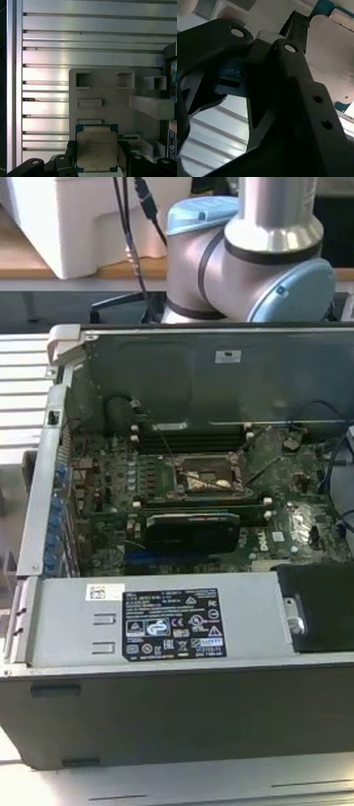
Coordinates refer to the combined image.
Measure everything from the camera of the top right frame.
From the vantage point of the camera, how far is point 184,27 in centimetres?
37.6

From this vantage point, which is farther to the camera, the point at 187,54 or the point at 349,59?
the point at 349,59

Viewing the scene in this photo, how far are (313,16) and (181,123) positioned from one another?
8.9cm

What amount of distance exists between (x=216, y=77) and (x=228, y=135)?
1.187ft

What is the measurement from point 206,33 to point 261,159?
50 millimetres

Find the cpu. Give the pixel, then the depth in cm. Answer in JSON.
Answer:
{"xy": [347, 56], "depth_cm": 14.4}

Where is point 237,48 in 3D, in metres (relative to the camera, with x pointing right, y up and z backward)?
(-0.009, 0.014, -0.104)

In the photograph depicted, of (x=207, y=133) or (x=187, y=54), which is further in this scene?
(x=207, y=133)

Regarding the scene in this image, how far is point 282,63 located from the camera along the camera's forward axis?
0.331 feet

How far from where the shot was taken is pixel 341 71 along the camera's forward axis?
5.87 inches

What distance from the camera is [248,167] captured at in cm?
7.2

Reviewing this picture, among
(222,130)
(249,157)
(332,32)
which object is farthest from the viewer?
(222,130)

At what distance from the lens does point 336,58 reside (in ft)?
0.478

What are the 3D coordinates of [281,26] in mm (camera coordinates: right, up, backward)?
(18, 73, -342)

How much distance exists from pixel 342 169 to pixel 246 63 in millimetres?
53

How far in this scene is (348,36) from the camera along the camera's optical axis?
138 millimetres

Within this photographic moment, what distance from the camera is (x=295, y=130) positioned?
0.082 m

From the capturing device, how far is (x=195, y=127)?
46.2cm
